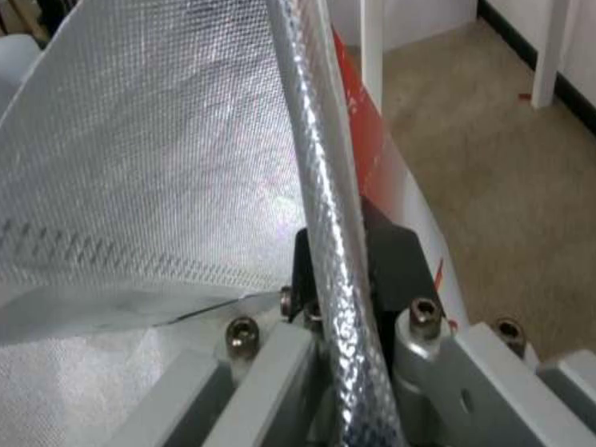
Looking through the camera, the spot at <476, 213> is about 0.963 meters away.
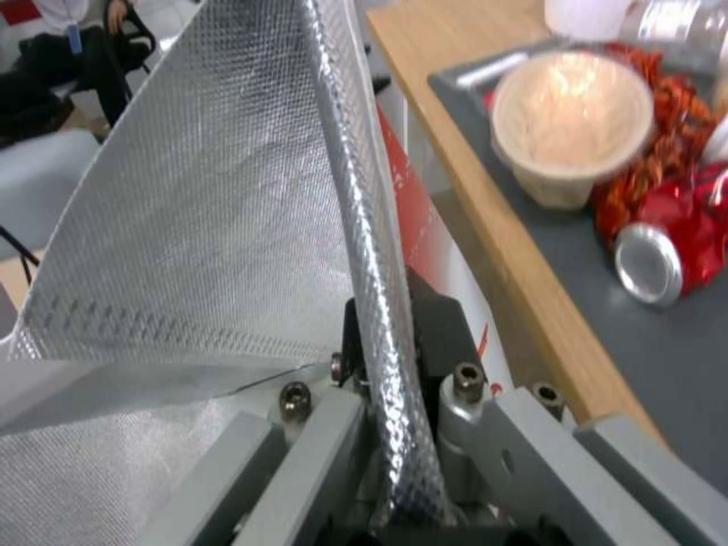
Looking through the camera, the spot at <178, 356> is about 0.177 meters away.
